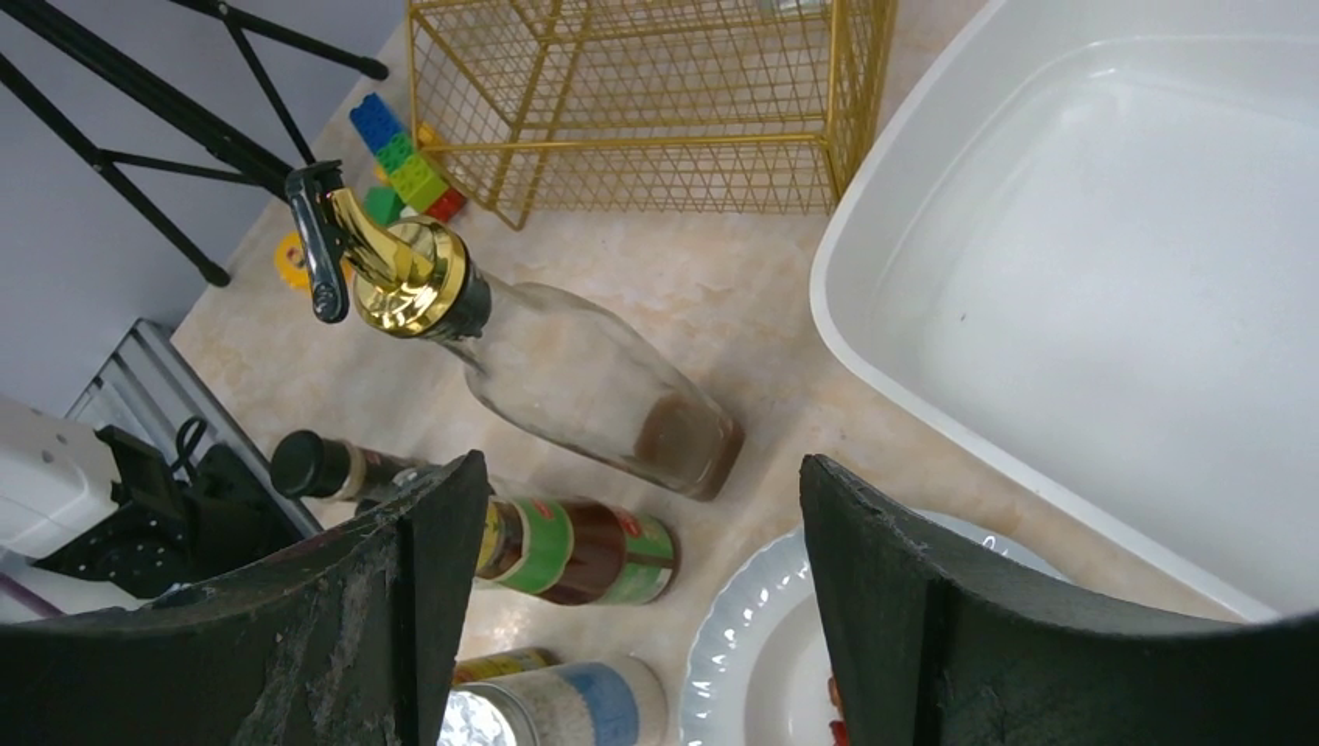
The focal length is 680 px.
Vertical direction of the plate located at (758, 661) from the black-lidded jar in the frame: down
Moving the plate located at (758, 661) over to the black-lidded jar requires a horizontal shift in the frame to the left.
